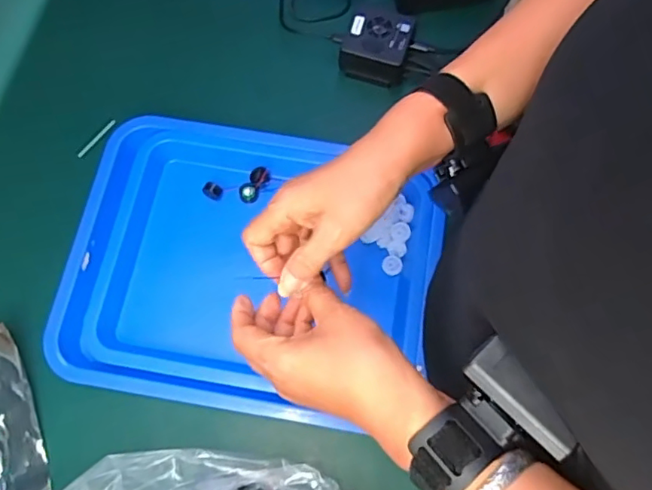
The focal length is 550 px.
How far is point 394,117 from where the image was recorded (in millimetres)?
381

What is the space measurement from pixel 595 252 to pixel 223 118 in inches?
21.66

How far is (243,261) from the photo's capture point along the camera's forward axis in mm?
609

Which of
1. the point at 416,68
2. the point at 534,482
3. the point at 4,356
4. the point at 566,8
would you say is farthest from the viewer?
the point at 416,68

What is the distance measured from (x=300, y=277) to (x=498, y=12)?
541 millimetres

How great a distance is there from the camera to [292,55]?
28.03 inches

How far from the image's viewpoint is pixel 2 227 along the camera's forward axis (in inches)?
28.01

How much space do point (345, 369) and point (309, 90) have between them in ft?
1.556

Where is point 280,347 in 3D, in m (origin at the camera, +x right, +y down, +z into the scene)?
(-0.028, 0.062, 0.340)

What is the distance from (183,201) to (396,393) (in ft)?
1.310

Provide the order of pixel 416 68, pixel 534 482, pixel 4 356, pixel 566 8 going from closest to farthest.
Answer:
pixel 534 482 → pixel 566 8 → pixel 4 356 → pixel 416 68

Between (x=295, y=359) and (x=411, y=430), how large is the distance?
7.8 centimetres

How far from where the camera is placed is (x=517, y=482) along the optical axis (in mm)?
280

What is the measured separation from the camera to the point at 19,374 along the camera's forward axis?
0.559 metres

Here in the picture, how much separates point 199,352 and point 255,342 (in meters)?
0.243

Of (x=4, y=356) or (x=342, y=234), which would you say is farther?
(x=4, y=356)

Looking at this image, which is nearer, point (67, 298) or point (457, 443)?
point (457, 443)

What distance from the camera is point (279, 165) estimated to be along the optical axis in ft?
2.079

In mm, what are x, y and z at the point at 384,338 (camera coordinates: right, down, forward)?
(35, 55, 329)

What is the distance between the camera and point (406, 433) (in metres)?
0.298

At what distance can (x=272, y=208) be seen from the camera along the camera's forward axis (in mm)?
383

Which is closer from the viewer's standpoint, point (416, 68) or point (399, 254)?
point (399, 254)

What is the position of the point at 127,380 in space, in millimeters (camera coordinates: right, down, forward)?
(-195, 133, 546)
